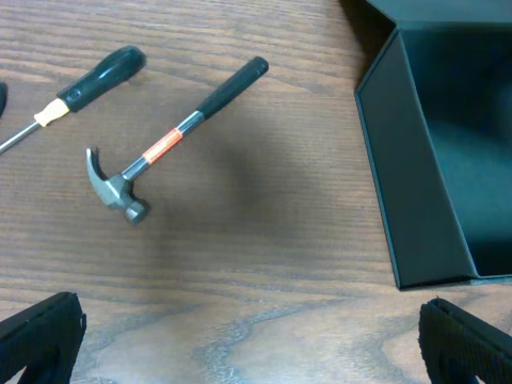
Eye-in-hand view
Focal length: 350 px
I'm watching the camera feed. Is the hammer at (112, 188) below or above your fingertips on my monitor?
above

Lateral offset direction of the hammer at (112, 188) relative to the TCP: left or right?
left

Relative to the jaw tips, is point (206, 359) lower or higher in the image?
lower

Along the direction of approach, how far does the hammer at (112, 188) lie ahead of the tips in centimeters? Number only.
15.6

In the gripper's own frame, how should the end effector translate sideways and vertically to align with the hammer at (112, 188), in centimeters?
left 10.1, down 3.5

